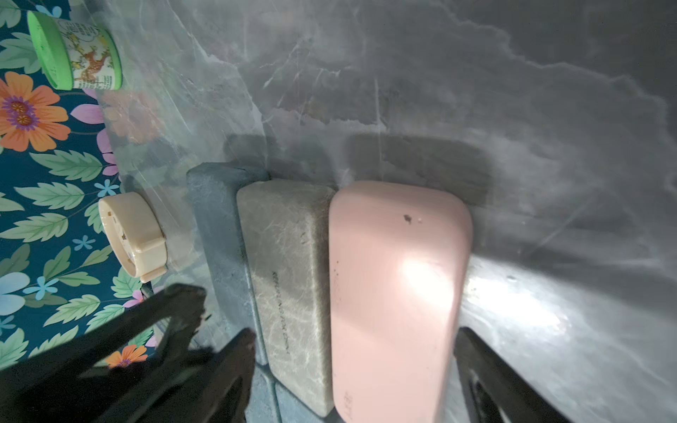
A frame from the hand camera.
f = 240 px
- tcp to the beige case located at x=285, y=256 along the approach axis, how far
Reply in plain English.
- The beige case located at x=285, y=256 is 0.052 m ahead.
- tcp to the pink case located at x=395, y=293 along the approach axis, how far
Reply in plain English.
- The pink case located at x=395, y=293 is 0.020 m ahead.
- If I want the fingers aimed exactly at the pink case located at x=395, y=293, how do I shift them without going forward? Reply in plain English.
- Adjust 0.023 m to the right and 0.005 m up.
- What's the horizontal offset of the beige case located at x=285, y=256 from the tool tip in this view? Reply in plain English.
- Approximately 0.037 m to the left.
